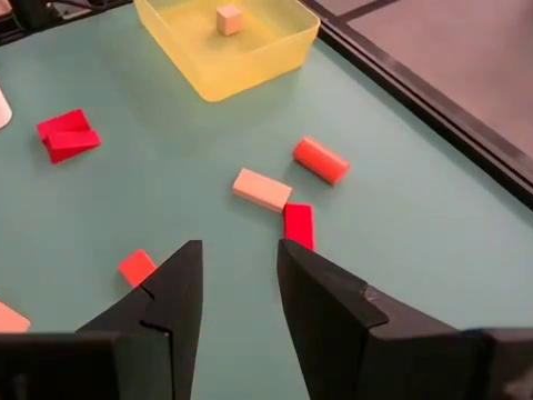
Starting above the orange-red triangular block near (x=136, y=267), does the gripper need to move right in the image to reach the orange cylinder near (x=313, y=156)?
a: no
b: yes
b
The orange-red triangular block near (x=136, y=267) would end up on which side, right or left, if the picture were turned through 180°?
a: left
b: right
b
If you cropped rows off the bottom of the photo one at a time, which of the orange-red triangular block near (x=136, y=267) or the orange cylinder near (x=313, y=156) would disappear first?
a: the orange-red triangular block
b: the orange cylinder
a
